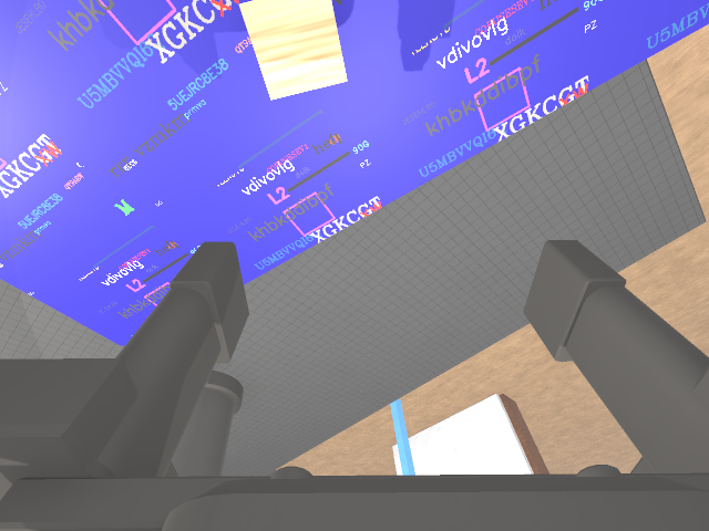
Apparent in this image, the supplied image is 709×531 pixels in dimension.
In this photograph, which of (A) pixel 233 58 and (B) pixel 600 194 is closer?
(A) pixel 233 58

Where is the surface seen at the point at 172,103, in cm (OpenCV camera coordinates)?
(-12.3, -10.9, 23.3)

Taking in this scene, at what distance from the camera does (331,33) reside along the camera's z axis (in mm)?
179

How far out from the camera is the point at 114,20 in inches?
7.99

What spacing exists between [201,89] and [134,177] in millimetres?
89

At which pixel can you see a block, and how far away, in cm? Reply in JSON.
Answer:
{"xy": [295, 44], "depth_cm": 18.1}

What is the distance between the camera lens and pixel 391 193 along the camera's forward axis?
0.949 ft

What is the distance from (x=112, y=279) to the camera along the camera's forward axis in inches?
12.64

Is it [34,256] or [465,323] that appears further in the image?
[465,323]

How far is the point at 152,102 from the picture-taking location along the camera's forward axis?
23.2cm

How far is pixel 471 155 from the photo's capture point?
10.80 inches

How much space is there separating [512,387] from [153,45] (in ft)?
6.272

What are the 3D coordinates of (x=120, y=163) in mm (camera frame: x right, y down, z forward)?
(-173, -75, 255)

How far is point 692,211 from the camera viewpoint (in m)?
0.330

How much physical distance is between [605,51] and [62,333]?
21.14 inches

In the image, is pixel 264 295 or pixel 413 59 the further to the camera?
pixel 264 295

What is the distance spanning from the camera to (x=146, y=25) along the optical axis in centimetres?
20.6

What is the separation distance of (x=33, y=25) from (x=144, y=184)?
0.104 m
